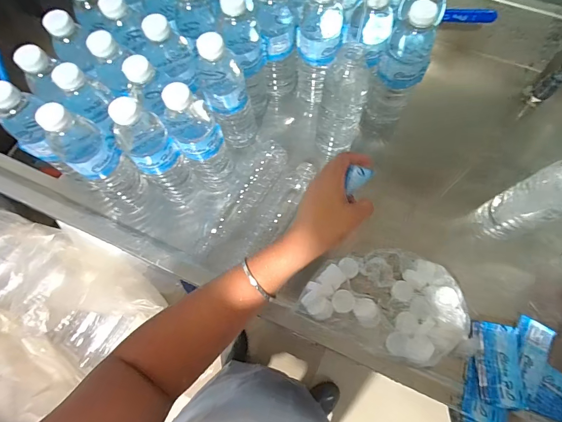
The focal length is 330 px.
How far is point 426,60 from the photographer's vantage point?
44.3cm

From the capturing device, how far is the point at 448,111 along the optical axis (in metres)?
0.75

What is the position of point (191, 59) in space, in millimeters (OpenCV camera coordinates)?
(-126, -213, 460)

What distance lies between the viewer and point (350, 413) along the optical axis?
46.60 inches

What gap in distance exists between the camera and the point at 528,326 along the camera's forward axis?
45.8 centimetres

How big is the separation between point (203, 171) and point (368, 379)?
1079mm

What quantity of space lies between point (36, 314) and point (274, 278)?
29.71 inches

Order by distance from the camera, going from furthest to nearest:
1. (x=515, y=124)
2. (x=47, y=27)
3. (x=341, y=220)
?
(x=515, y=124) → (x=47, y=27) → (x=341, y=220)

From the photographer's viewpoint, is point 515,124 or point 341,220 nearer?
point 341,220

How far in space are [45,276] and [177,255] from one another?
586mm

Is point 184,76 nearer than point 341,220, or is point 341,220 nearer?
point 341,220

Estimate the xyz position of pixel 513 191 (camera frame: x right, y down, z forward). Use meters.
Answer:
(0.300, -0.024, 0.422)

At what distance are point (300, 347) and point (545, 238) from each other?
950 mm

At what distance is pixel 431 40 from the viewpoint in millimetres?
429

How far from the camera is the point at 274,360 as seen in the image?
123.5cm

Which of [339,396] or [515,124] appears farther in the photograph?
[339,396]

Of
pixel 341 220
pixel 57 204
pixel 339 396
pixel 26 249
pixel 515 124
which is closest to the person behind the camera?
pixel 341 220

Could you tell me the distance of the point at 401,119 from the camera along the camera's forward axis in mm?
818

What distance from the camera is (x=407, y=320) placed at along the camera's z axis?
0.45 m

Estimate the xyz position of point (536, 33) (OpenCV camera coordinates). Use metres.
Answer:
(0.434, -0.302, 0.555)

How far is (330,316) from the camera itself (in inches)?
18.16

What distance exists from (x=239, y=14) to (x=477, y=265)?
49.9cm

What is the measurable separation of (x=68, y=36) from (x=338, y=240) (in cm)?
44.2
